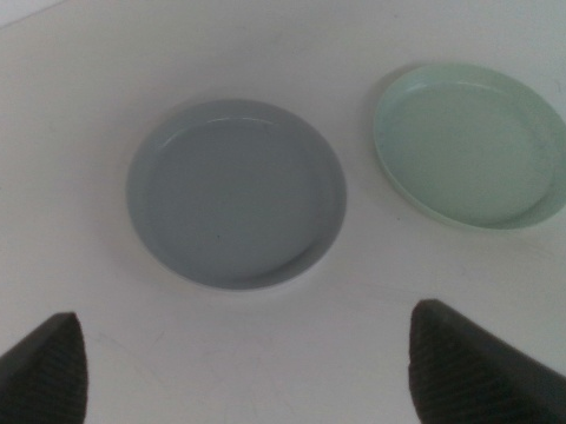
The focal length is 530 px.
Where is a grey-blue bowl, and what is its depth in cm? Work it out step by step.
Pixel: (236, 193)
Opposite edges: (126, 194), (346, 194)
Size in the image = 346 - 126 = 220 px
Physical size ≈ 19.4 cm
Distance from the camera = focal length * physical size / size in the image = 530 * 19.4 / 220 = 46.7 cm
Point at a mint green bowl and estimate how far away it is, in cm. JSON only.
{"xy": [475, 139], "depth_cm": 53.2}
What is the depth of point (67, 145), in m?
0.517
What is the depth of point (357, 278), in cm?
44.7
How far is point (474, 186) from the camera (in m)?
0.500
